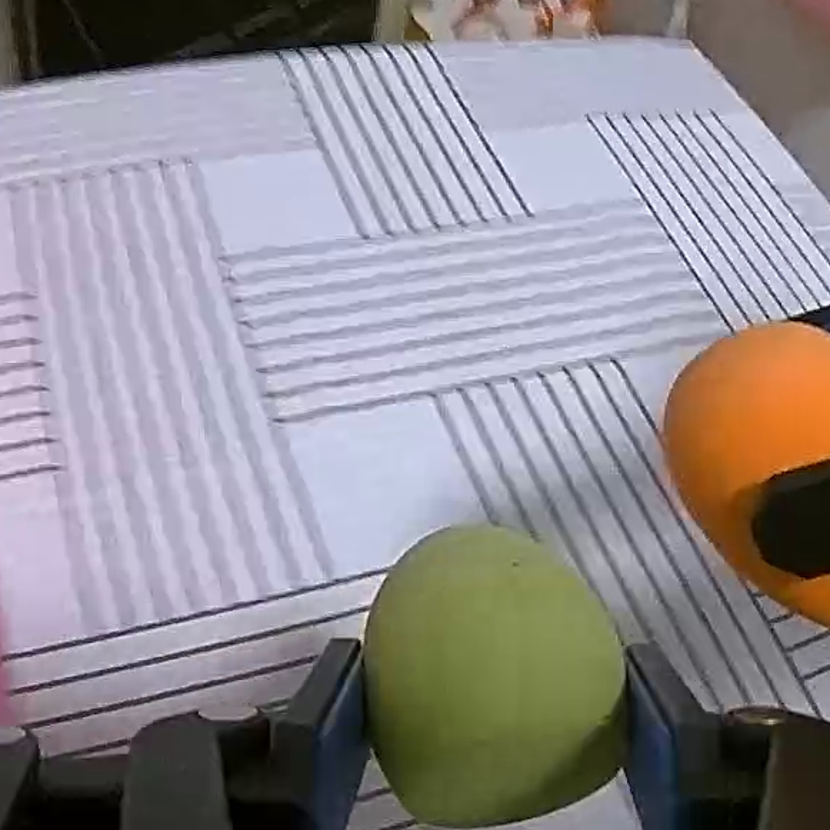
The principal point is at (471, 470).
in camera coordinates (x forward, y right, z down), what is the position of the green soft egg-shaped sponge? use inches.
(5.3, 0.1, 1.2)

